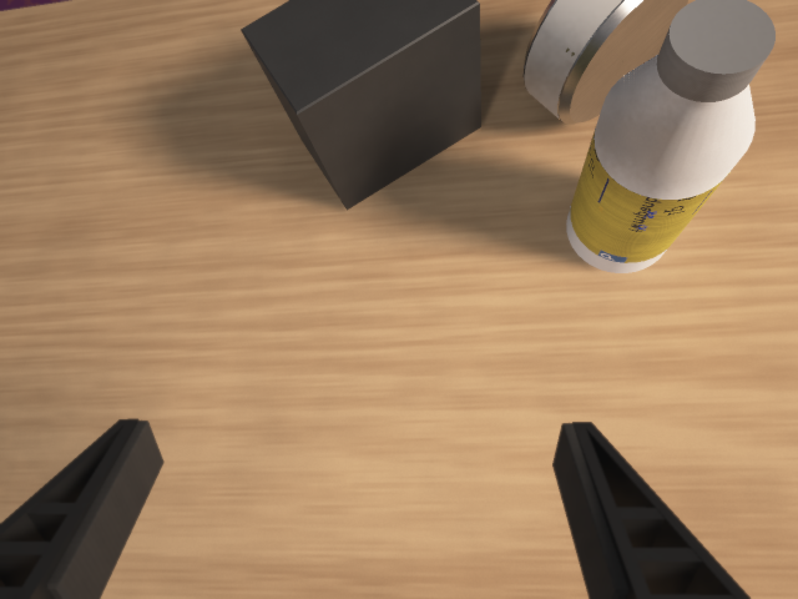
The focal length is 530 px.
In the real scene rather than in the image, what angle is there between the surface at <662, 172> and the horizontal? 63°.
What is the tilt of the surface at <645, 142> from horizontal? 62°.
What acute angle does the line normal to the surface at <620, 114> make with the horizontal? 28°.
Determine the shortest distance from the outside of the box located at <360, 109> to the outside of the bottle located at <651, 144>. 0.073 m.
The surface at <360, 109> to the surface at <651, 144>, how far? 0.130 m.
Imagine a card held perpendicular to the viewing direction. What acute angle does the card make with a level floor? 20°.
